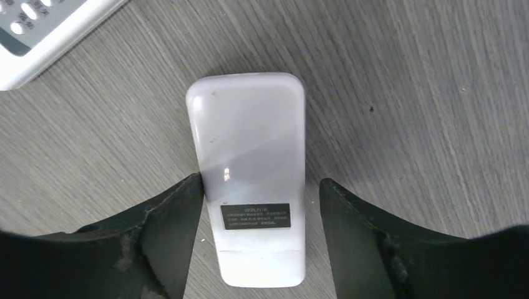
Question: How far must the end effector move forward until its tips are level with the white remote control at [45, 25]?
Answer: Approximately 1.0 inches.

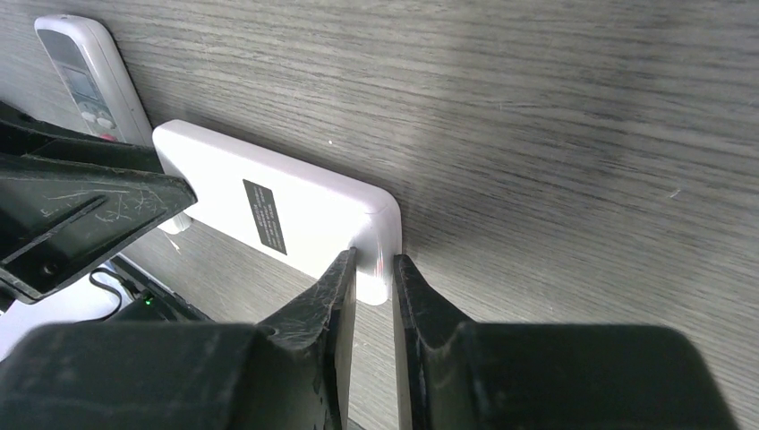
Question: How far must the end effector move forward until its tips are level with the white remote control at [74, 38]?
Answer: Approximately 4.0 inches.

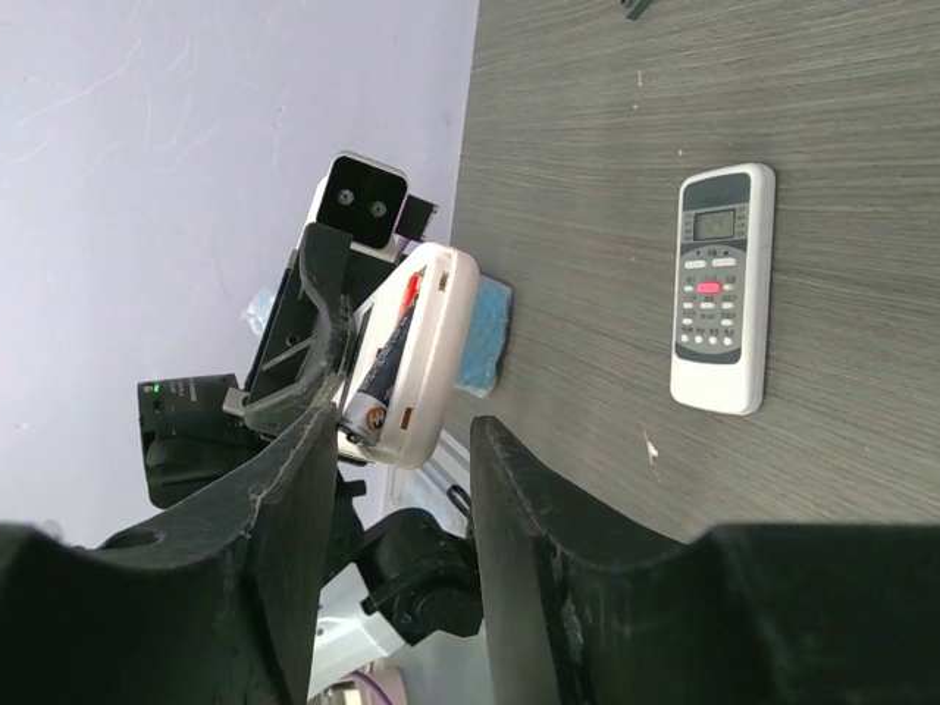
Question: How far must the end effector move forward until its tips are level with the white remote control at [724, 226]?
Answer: Approximately 7.5 inches.

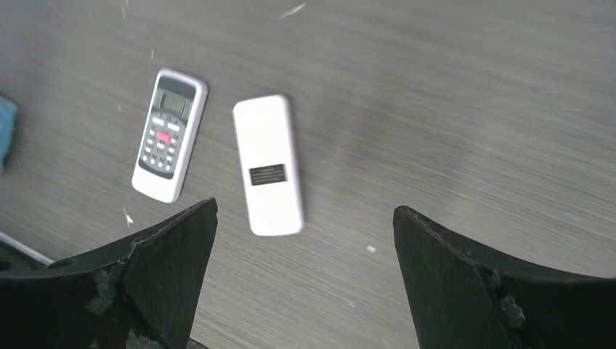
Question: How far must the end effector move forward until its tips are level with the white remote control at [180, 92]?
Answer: Approximately 7.1 inches.

